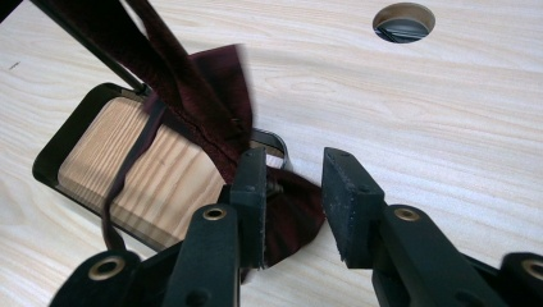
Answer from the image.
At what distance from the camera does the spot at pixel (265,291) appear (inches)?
6.8 inches
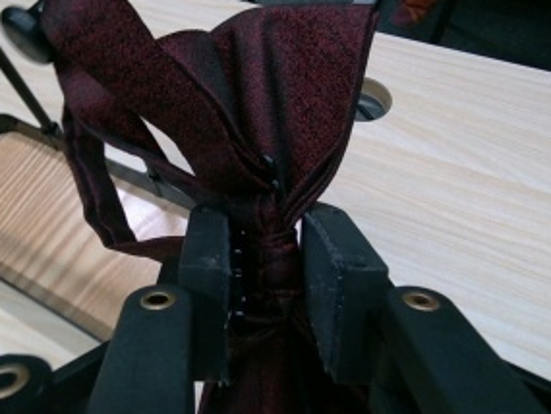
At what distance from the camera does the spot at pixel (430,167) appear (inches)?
12.0 inches
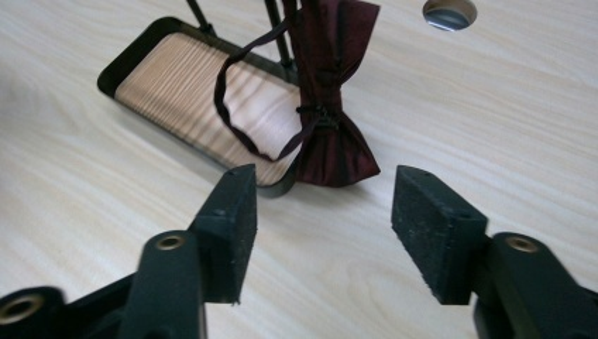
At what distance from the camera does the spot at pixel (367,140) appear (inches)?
9.8 inches
